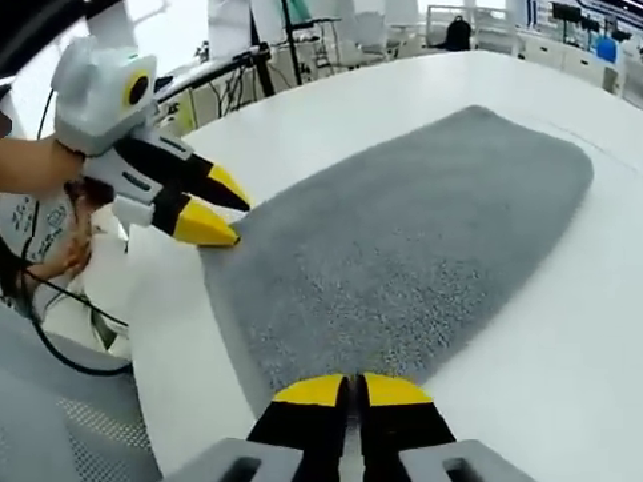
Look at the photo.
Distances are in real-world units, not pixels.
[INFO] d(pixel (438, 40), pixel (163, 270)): 312.1 cm
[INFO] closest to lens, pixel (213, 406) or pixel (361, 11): Pixel (213, 406)
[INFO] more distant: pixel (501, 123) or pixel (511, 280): Pixel (501, 123)
